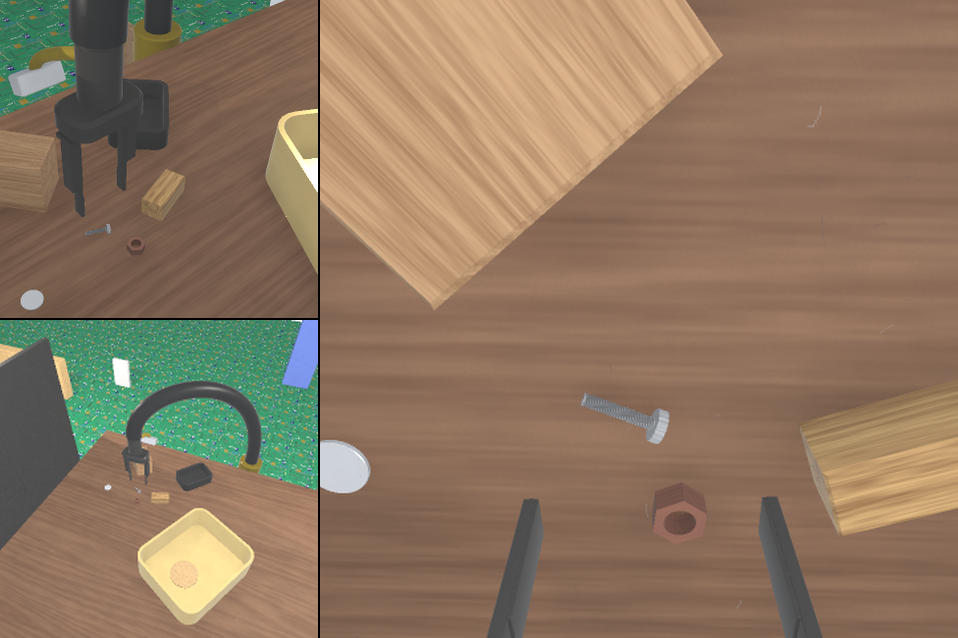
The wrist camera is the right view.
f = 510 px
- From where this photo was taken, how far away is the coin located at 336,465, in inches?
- 7.5 inches.
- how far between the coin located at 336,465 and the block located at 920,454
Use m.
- Looks like 0.205 meters.
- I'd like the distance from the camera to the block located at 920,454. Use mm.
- Roughly 158 millimeters.
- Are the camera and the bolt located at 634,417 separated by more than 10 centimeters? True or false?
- True.
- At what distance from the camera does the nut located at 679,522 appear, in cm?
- Maybe 20.1 centimeters.
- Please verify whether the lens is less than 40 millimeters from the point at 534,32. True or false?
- False.
